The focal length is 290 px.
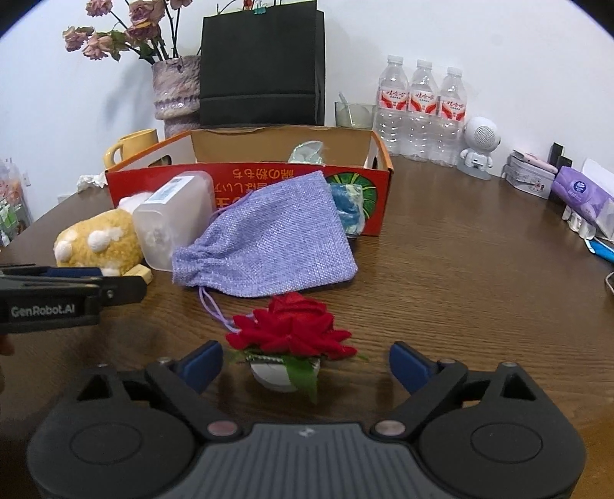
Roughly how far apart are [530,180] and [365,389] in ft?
2.01

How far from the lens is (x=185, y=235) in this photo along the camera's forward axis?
0.741ft

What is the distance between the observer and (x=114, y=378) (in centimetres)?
6.8

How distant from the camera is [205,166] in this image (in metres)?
0.26

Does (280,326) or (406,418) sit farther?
(280,326)

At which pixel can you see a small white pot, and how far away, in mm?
(272, 376), 122 mm

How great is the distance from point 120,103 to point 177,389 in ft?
3.22

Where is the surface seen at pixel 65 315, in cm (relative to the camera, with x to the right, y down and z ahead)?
(-11.3, 1.7, 9.5)

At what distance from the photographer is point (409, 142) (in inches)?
21.14

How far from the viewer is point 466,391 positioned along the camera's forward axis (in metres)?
0.08

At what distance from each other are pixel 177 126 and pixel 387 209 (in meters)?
0.53

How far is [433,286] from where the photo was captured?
8.90 inches

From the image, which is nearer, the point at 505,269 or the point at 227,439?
the point at 227,439

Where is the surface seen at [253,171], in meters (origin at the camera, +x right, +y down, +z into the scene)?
(-0.052, -0.100, 0.253)

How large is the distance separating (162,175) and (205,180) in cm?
6.6

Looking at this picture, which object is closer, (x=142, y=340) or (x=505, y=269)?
(x=142, y=340)

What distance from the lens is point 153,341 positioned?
17.5 centimetres

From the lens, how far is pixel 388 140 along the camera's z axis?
54.3 cm
